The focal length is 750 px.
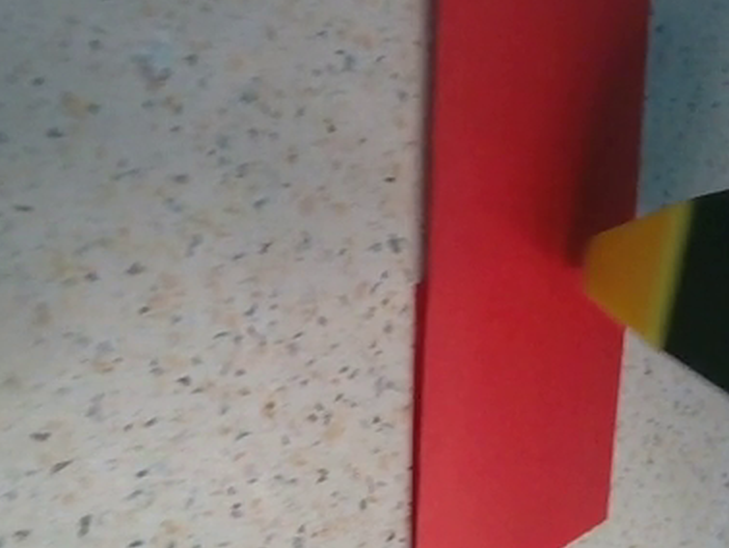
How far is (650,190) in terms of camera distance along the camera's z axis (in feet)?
0.841

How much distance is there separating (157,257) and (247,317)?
2.5 cm

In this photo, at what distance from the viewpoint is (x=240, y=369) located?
0.169 metres

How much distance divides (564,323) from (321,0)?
124 mm

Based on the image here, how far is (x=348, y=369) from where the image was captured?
187 mm

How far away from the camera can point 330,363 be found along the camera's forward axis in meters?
0.184

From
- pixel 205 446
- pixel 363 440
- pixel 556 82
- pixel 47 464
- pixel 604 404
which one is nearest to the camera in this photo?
pixel 47 464

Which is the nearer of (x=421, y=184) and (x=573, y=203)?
(x=421, y=184)

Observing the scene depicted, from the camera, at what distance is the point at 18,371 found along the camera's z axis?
14.0 centimetres

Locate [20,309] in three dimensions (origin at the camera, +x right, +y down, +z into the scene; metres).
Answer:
(-0.065, 0.007, 0.139)

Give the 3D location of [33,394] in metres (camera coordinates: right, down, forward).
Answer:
(-0.064, 0.023, 0.142)

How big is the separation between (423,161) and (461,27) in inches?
1.39

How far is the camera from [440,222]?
200 mm

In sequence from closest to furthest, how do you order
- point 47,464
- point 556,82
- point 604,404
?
point 47,464 < point 556,82 < point 604,404

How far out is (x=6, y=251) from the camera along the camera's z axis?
0.448 ft

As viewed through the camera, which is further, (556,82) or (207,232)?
(556,82)

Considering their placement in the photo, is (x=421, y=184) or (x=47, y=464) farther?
(x=421, y=184)

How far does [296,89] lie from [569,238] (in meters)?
0.105

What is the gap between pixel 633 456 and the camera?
0.271 meters

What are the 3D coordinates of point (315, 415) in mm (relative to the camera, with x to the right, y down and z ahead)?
(-12, 35, 183)

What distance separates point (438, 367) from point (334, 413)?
35 millimetres

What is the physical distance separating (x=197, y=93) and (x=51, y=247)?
4.3 cm

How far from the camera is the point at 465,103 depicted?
7.87 inches
